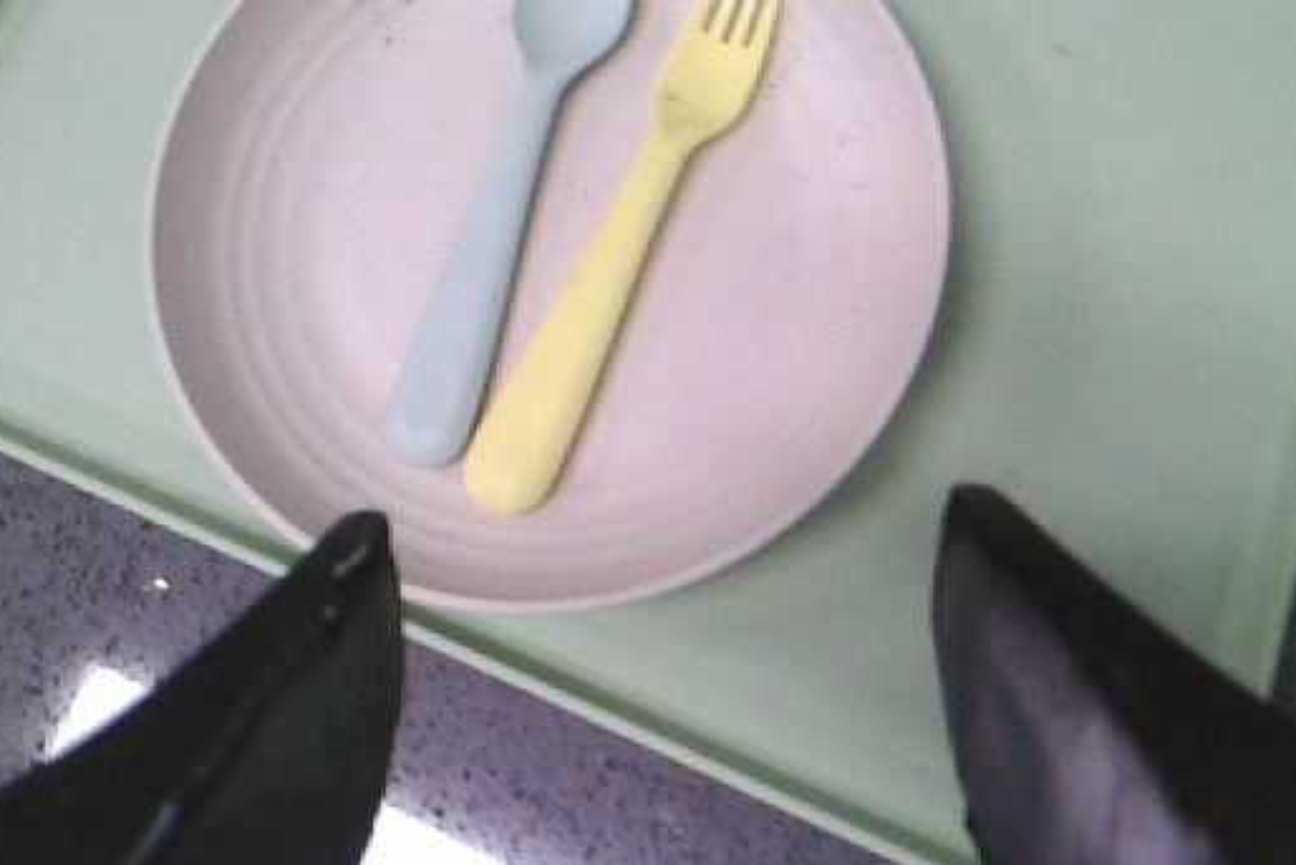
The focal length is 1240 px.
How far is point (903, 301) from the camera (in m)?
0.293
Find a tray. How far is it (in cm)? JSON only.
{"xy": [1168, 41], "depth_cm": 33.2}
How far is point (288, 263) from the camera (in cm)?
32.2
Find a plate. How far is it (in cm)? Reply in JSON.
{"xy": [334, 119], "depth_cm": 33.7}
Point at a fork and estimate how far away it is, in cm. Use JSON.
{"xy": [520, 447], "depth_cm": 29.9}
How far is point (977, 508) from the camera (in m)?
0.109
